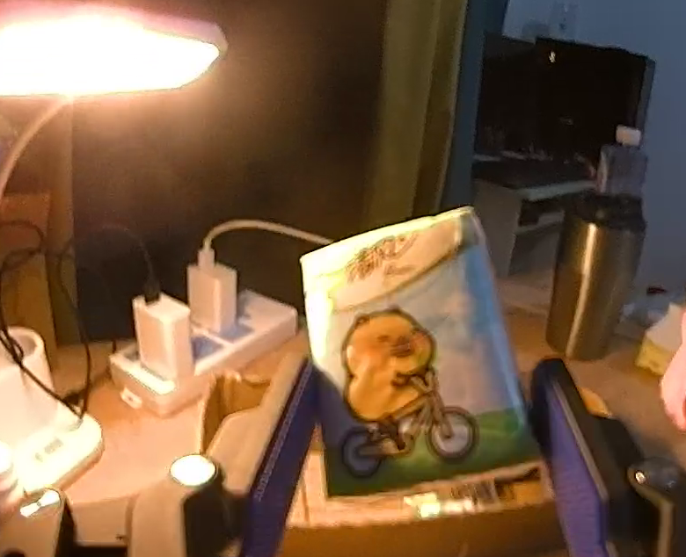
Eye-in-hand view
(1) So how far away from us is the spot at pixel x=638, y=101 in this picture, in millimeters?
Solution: 1582 mm
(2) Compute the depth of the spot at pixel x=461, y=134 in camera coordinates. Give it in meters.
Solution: 1.149 m
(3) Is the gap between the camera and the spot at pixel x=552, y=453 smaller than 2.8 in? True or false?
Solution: false
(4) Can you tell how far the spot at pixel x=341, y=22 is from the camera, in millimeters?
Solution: 1002 mm
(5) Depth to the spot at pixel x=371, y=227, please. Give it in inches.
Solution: 42.1 in
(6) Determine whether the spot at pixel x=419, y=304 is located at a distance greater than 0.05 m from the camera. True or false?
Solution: true
